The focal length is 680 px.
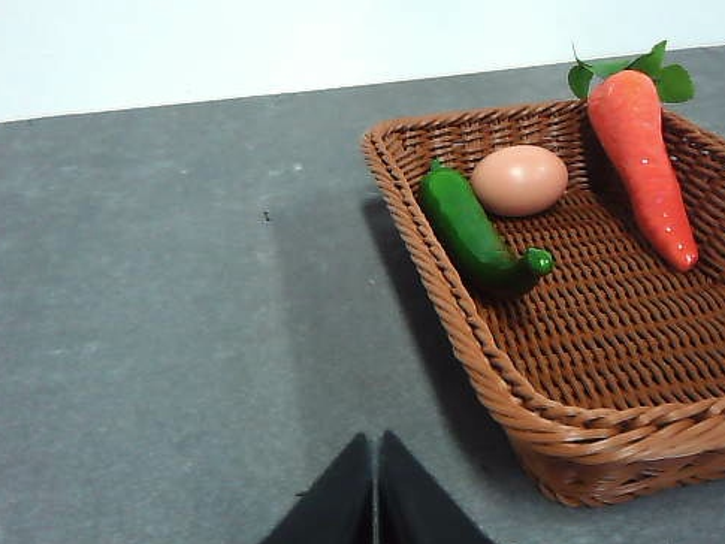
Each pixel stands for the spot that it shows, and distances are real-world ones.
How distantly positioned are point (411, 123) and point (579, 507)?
266 mm

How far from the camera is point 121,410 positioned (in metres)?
0.317

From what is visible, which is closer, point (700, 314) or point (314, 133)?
point (700, 314)

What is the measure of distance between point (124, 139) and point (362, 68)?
257 mm

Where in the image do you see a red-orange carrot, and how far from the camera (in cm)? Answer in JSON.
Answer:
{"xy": [642, 159], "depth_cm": 38.7}

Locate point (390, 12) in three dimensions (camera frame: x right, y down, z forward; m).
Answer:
(0.029, -0.266, 0.703)

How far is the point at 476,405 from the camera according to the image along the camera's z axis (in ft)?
0.999

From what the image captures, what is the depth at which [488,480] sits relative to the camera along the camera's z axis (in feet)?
0.879

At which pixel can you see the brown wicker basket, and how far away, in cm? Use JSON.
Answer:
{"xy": [664, 377], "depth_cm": 29.7}

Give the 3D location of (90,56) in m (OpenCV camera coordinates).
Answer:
(-0.262, -0.209, 0.670)

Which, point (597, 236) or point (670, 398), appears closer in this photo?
point (670, 398)

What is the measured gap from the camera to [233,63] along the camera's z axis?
2.293 ft

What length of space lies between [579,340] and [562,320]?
1.7 cm

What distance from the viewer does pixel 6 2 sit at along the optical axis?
2.079ft

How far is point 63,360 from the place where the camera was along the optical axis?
35.2 centimetres

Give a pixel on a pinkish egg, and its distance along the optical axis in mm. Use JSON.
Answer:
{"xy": [519, 181], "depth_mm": 405}

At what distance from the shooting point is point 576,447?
0.650 feet

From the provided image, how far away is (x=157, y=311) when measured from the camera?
38.5cm

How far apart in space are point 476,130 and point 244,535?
0.297 m

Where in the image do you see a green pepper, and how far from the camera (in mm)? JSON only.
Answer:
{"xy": [473, 233], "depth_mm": 360}
